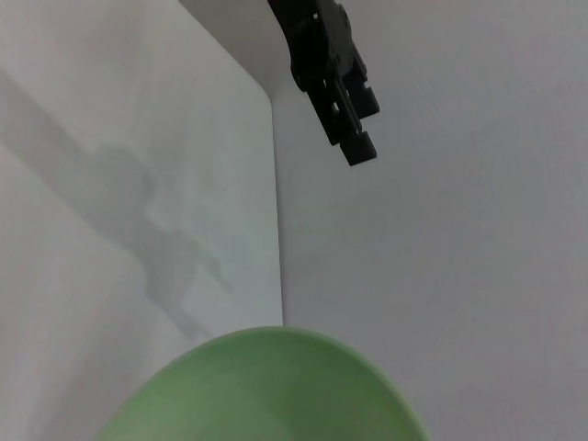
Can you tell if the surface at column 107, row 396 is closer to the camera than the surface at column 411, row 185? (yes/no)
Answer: Yes
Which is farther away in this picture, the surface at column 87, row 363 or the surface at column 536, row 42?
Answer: surface at column 536, row 42
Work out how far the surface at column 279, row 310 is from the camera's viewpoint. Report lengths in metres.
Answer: 0.64
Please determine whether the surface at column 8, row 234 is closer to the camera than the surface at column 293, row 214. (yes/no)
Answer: Yes
